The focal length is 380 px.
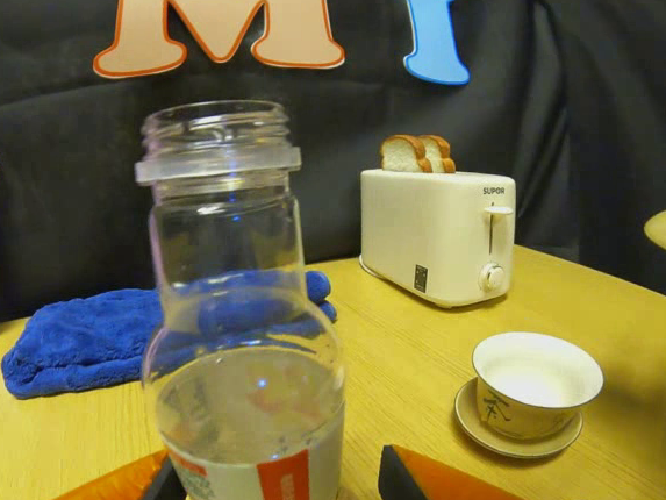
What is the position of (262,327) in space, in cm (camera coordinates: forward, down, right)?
(8.2, 2.0, -1.6)

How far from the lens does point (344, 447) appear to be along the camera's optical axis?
185 millimetres

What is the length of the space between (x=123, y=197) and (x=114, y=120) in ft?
0.37

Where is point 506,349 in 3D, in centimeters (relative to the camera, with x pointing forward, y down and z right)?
(21.1, 6.7, 11.2)

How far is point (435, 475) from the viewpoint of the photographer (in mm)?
103

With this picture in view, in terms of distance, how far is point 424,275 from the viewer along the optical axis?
0.39 metres

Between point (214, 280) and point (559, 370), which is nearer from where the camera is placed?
point (214, 280)

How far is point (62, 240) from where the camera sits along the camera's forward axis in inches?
14.84

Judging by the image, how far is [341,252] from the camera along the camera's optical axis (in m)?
0.60

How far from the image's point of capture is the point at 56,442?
160 millimetres

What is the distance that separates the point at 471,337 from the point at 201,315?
30.2 cm

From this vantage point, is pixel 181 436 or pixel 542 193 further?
pixel 542 193

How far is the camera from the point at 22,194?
0.33 meters

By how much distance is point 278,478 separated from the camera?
0.08 meters

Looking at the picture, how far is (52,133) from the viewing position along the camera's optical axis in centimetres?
33.6

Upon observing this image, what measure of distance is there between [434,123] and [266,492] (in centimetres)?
64.2

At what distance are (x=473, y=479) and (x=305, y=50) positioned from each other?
562 millimetres

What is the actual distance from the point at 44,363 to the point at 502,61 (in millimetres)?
907

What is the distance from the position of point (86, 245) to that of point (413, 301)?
0.41 m

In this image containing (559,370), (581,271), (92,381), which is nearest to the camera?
(559,370)

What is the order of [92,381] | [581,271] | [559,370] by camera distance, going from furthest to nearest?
[581,271], [92,381], [559,370]

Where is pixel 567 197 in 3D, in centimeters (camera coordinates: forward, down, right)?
(65.8, -14.0, 48.9)
